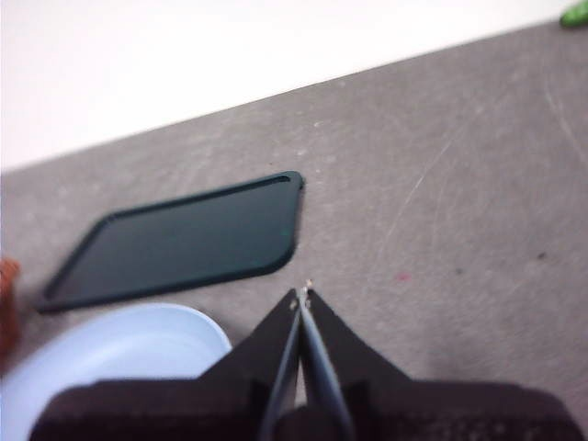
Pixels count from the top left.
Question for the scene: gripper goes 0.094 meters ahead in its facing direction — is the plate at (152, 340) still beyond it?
yep
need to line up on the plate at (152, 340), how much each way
left: 0.114 meters / down: 0.128 meters
